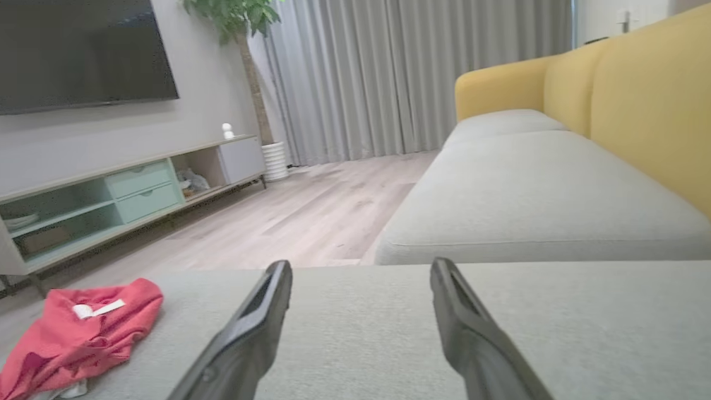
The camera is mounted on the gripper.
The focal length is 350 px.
Query: Which lies at a shorter distance from the camera: the surface at <253, 226> or the surface at <135, 365>? Format: JSON
Result: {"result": "surface at <135, 365>"}
Query: Is the surface at <17, 100> out past 400 cm from the camera? Format: JSON
Result: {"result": false}
Query: Find the depth of the surface at <558, 249>. In cm, please. Format: JSON
Result: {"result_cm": 55.0}
Query: Using depth, how far is the surface at <120, 115> from the surface at <17, 100> (cm)? Format: JSON
Result: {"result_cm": 63.3}
